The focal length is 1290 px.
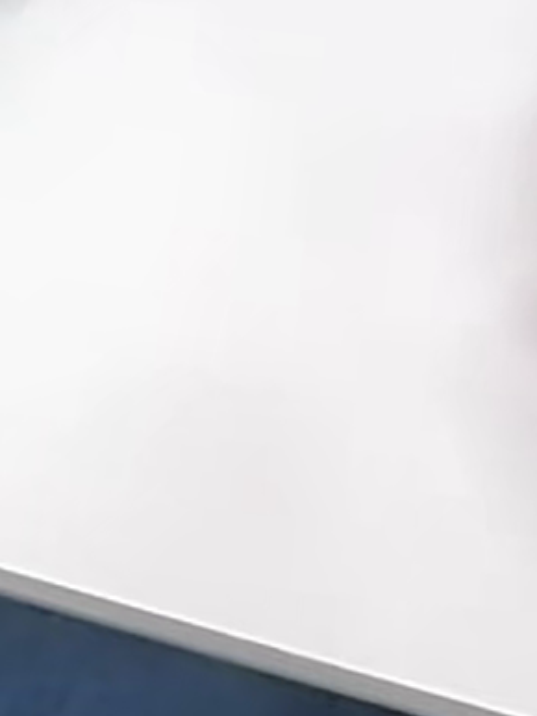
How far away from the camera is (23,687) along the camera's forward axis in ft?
1.274

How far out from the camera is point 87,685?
390 millimetres

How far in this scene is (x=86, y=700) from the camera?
1.279ft

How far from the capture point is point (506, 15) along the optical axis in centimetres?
27.2

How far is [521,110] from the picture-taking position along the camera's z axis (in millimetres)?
273
